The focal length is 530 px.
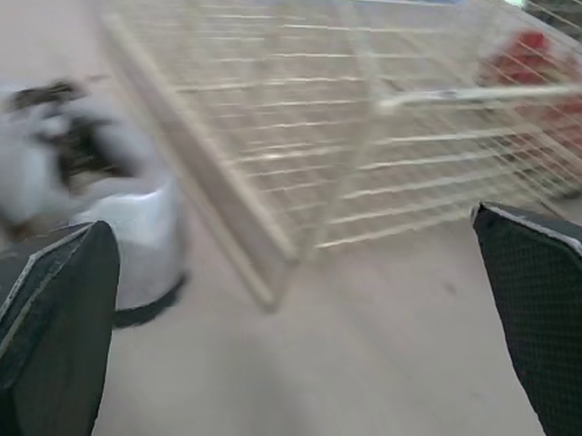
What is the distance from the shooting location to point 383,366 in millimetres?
216

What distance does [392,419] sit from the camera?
197 mm

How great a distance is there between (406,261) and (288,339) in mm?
85

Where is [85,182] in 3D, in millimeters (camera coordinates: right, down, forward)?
(-76, -13, 189)

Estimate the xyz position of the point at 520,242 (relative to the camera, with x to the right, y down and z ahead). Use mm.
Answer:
(37, 4, 88)

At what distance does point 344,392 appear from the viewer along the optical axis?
0.20 metres

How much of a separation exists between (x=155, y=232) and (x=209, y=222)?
0.06 meters

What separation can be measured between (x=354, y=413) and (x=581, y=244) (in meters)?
0.14

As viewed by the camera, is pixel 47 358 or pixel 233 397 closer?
pixel 47 358

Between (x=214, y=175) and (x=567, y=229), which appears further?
(x=214, y=175)

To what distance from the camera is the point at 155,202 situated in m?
0.19

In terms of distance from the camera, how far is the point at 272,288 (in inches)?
9.18

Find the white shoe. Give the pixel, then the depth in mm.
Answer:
(68, 179), 191 mm

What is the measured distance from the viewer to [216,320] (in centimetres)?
21.1

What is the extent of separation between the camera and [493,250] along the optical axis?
9.8cm

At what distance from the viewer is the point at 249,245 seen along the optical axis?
0.816 feet

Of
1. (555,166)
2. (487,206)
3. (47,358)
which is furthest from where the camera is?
(555,166)

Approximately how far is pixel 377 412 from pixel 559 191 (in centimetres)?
25.4

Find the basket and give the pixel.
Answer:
(349, 106)
